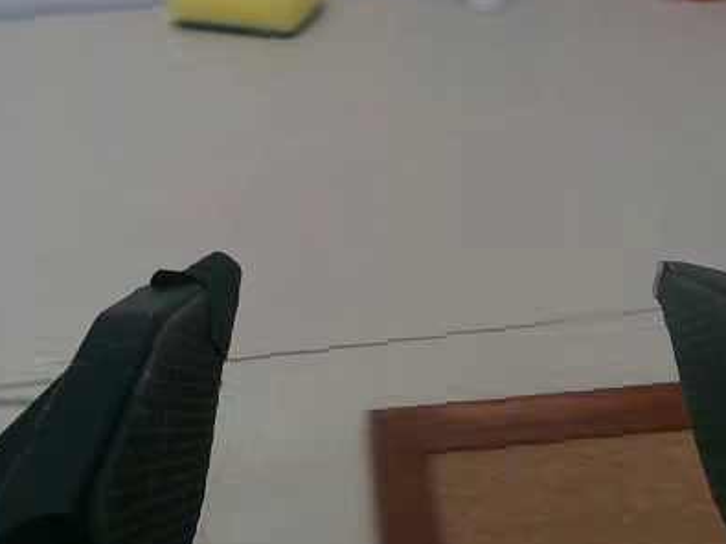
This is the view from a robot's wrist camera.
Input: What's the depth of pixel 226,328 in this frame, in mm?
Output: 102 mm
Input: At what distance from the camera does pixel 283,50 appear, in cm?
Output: 51 cm
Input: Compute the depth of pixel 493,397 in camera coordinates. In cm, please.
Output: 26 cm
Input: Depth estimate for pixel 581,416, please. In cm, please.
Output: 24 cm
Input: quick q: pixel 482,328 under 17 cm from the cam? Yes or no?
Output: no
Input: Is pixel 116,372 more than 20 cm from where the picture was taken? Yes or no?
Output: no
